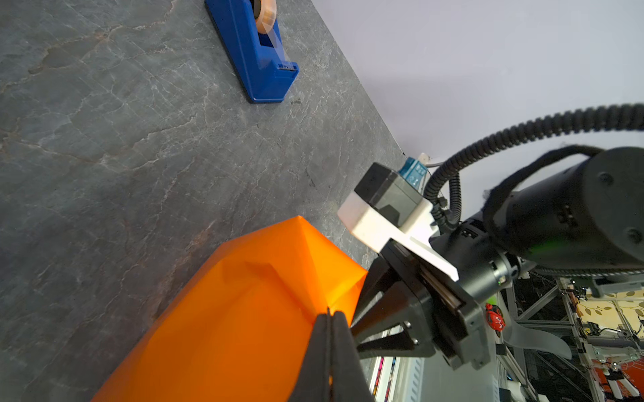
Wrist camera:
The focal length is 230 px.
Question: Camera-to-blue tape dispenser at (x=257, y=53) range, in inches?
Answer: 11.5in.

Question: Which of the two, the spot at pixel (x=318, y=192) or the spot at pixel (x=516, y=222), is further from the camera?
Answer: The spot at pixel (x=318, y=192).

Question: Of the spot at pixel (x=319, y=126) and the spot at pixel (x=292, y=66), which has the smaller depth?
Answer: The spot at pixel (x=292, y=66).

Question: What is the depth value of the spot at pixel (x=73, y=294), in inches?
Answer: 6.6in.

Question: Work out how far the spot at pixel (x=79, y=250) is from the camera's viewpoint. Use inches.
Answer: 6.9in.

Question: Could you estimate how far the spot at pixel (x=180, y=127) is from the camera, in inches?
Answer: 9.9in.

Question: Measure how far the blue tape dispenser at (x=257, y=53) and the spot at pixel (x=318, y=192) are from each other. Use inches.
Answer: 7.8in.

